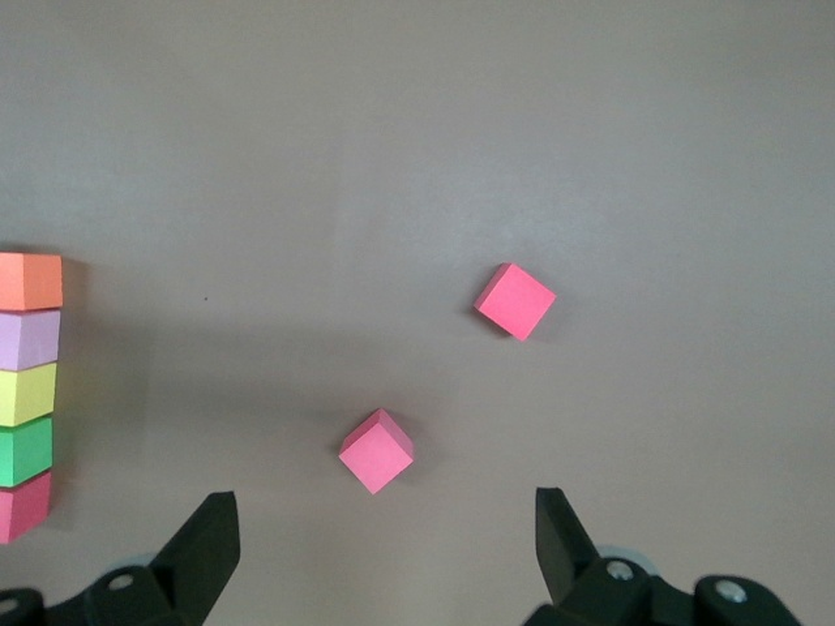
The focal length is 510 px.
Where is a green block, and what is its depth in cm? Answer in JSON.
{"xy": [28, 442], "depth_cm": 56.8}
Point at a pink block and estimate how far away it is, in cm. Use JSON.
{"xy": [379, 450], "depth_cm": 54.8}
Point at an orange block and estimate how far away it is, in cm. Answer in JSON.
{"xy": [30, 277], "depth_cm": 53.8}
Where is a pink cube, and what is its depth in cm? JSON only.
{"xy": [24, 502], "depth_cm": 57.2}
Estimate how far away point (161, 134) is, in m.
0.575
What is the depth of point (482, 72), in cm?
57.1
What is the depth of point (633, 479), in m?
0.615
